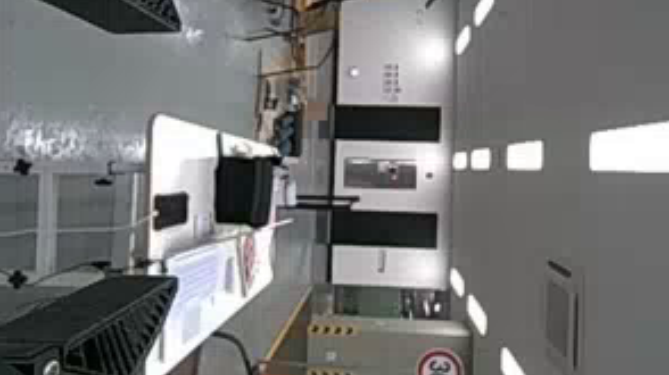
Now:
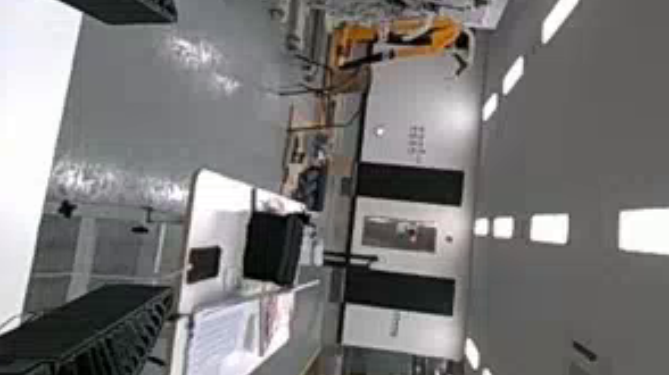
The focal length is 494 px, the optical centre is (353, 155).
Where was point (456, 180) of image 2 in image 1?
[433, 116]
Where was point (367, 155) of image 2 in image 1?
[343, 98]
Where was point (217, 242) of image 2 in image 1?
[183, 188]
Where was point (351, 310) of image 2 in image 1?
[338, 250]
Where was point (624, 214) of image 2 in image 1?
[595, 136]
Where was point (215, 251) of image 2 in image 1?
[182, 197]
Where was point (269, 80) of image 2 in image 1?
[233, 26]
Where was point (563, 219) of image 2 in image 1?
[537, 146]
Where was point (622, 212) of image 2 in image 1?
[593, 134]
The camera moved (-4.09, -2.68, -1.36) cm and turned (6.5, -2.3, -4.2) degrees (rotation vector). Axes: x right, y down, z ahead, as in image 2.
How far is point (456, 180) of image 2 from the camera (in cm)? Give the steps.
Same point in image 1: (433, 116)
Lens distortion: small
With the camera's turn undone = (433, 116) rotated by (-6.5, 2.3, 4.2) degrees = (454, 179)
Disparity in x = 454 − 456 = -2 px, too small to triangulate
Estimated depth ≈ 998.4 cm
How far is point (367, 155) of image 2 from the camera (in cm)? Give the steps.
Same point in image 1: (343, 98)
Lens distortion: small
With the camera's turn undone = (343, 98) rotated by (-6.5, 2.3, 4.2) degrees = (365, 154)
Disparity in x = 365 − 367 = -2 px, too small to triangulate
Estimated depth ≈ 1024.9 cm
